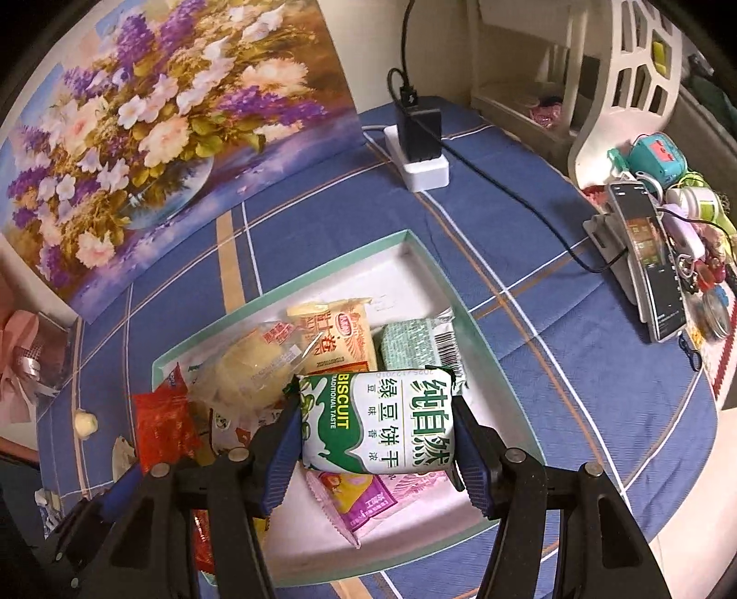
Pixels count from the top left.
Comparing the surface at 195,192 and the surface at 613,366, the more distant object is the surface at 195,192.
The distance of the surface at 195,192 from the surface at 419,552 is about 46.0 cm.
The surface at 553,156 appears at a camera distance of 31.6 cm.
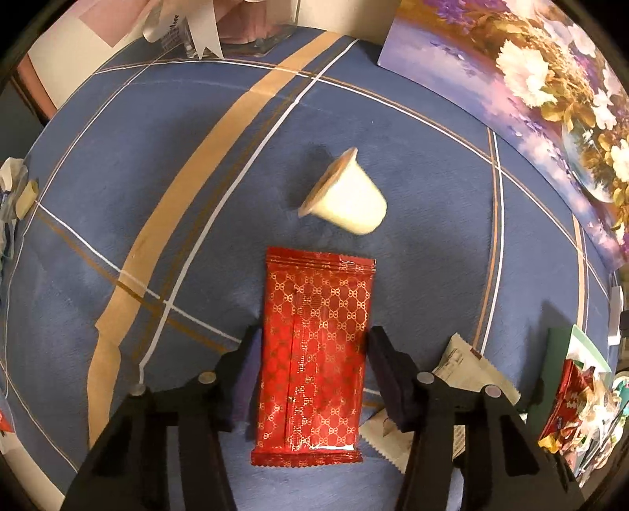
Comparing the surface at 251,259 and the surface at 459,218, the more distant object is the surface at 459,218.
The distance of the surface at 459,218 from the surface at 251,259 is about 14.9 cm.
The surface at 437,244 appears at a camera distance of 14.7 cm.
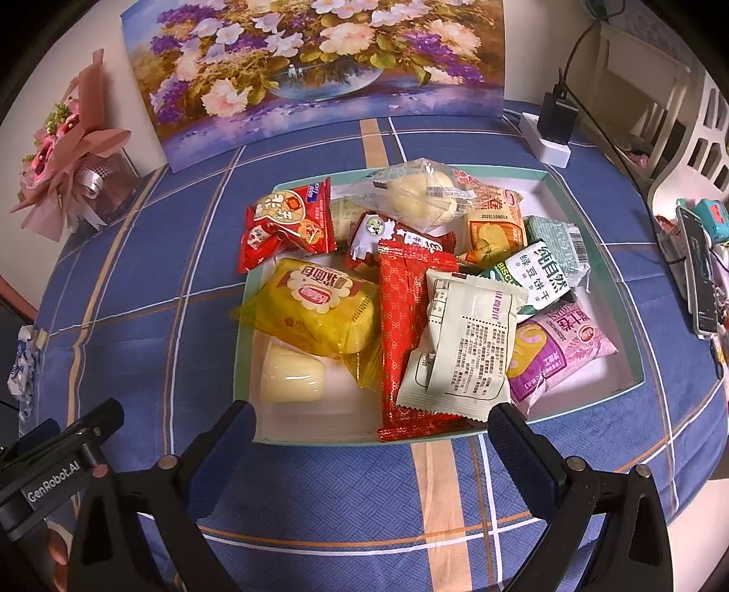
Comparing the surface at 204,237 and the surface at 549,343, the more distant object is the surface at 204,237.
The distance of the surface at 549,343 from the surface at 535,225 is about 11.4 cm.
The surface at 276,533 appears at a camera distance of 14.5 cm.
